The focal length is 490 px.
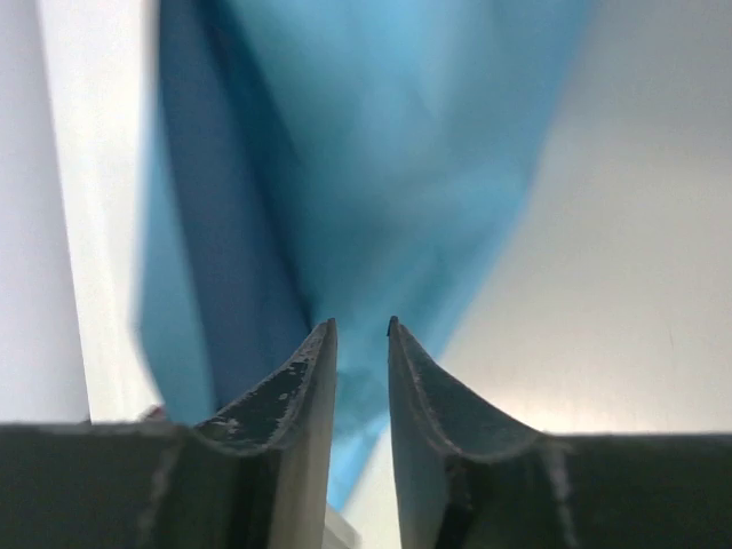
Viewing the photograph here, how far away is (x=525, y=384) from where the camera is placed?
232mm

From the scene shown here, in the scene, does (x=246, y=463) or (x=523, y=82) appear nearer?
(x=246, y=463)

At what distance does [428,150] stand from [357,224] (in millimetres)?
55

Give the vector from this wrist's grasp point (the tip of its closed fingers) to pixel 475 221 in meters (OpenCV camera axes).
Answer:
(0.052, -0.042, 0.082)

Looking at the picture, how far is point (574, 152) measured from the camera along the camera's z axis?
201 millimetres

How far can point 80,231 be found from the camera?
664 millimetres

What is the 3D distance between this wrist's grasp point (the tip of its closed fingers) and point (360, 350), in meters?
0.143

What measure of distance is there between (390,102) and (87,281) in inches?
23.98

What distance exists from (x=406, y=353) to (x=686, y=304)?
5.09 inches

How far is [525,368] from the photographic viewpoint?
231 millimetres

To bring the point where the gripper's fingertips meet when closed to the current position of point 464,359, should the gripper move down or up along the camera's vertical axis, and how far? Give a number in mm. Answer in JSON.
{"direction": "down", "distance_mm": 27}

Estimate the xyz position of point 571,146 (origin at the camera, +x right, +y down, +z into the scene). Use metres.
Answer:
(0.084, -0.052, 0.202)

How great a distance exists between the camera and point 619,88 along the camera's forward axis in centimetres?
18.6

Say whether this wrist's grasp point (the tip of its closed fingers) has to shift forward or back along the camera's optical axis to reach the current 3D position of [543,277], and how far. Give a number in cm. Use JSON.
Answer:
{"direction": "forward", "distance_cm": 6.8}

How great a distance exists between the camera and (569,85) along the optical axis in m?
0.198

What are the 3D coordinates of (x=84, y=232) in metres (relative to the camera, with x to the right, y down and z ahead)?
(-0.376, -0.056, 0.655)

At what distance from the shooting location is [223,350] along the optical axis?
0.224 metres

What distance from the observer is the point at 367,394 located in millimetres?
298

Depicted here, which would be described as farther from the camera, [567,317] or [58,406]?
[58,406]

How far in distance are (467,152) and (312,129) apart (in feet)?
0.251

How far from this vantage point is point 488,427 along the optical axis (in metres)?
0.074

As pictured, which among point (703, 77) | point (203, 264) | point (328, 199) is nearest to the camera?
point (703, 77)

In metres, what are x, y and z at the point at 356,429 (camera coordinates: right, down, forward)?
(-0.006, 0.097, 0.310)

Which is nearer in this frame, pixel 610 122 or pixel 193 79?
pixel 610 122

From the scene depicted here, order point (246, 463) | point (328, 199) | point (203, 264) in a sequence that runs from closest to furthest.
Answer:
point (246, 463) → point (203, 264) → point (328, 199)

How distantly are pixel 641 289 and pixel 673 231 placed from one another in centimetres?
2.5

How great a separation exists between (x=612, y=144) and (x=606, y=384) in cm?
9.8
